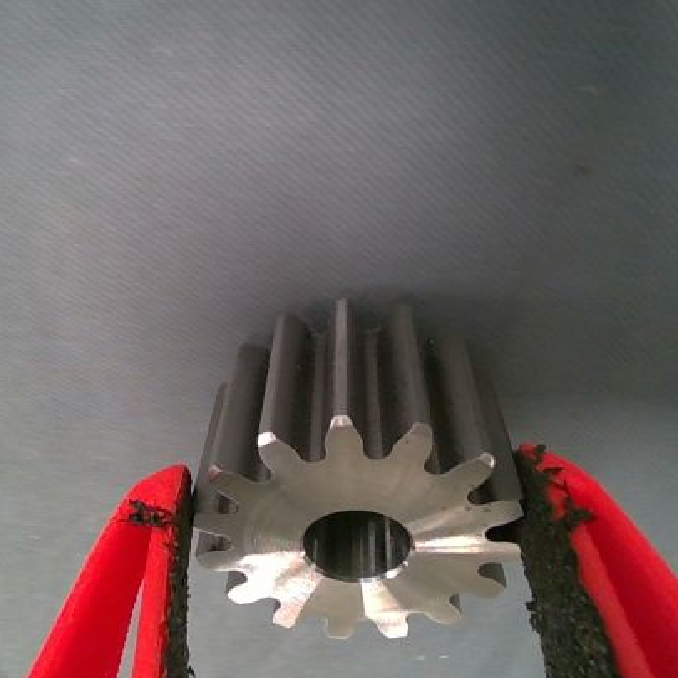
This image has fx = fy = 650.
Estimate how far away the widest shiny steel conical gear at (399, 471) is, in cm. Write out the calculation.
Real span ≈ 4.1 cm
Endpoints: (205, 464), (515, 476)
Span in the image = √((515 − 205)² + (476 − 464)²) = 310 px
Depth = focal length × real span / span in the image = 650 × 4.1 / 310 = 8.6 cm
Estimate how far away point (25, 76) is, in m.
0.087
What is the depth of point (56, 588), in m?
0.156
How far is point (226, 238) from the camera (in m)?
0.101
